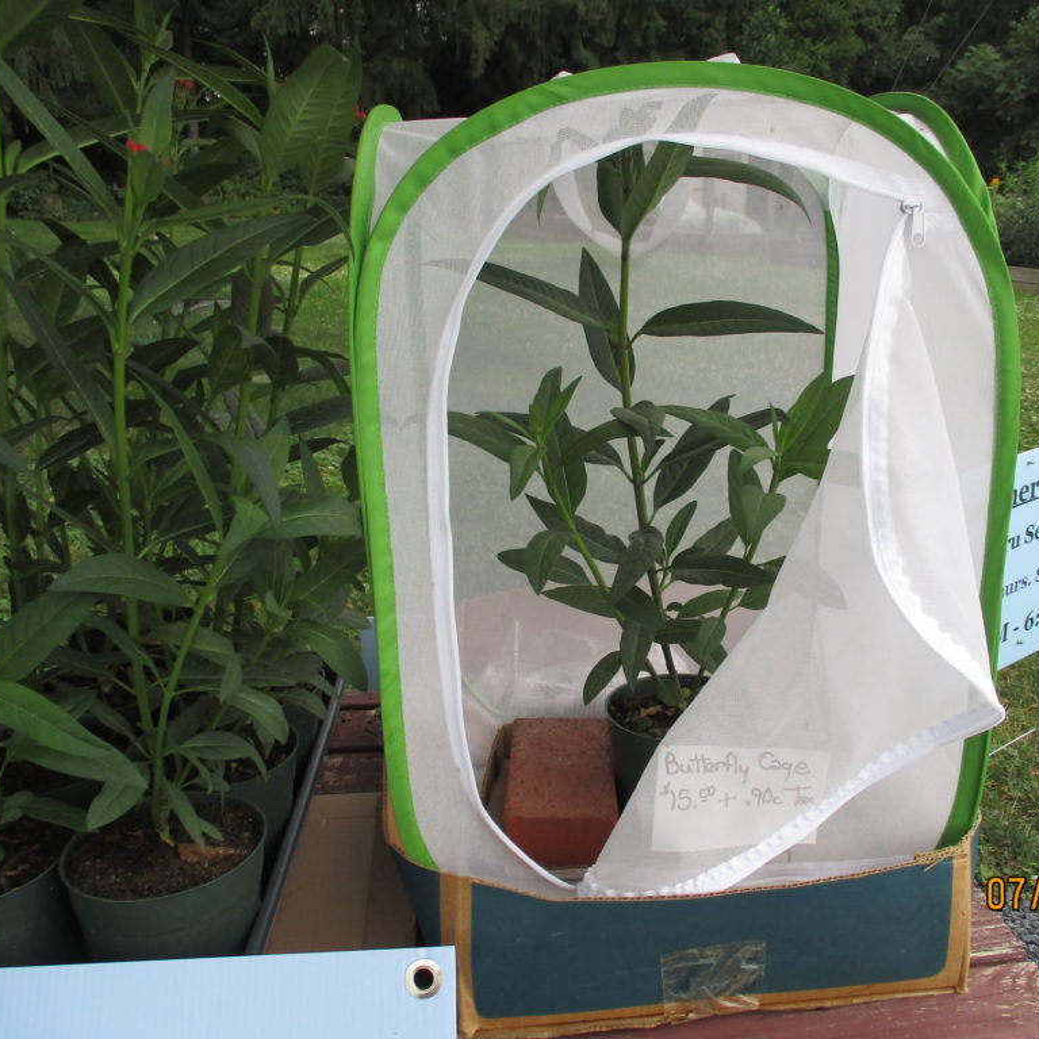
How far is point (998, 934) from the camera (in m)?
1.024
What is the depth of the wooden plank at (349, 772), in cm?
132.1
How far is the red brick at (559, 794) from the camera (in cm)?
106.8
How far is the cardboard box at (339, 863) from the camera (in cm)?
109.9
